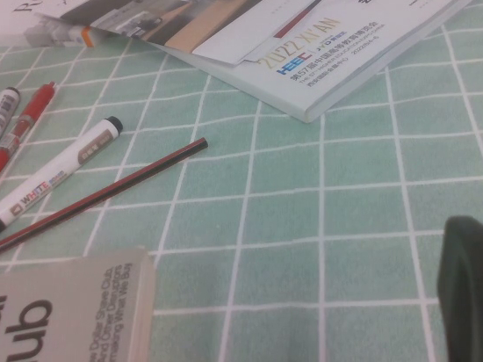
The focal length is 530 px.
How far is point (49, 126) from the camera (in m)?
0.443
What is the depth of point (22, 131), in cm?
43.9
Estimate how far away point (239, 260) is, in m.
0.297
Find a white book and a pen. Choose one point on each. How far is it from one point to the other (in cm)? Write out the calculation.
White book: at (391, 2), depth ~ 46.2 cm
Pen: at (25, 195), depth ~ 37.2 cm
Difference in the image plane ~ 31.8 cm
Depth difference = 46.2 - 37.2 = 9.0 cm
Total distance = sqrt(difference in the image plane**2 + depth difference**2) = sqrt(31.8**2 + 9.0**2) = 33.0 cm
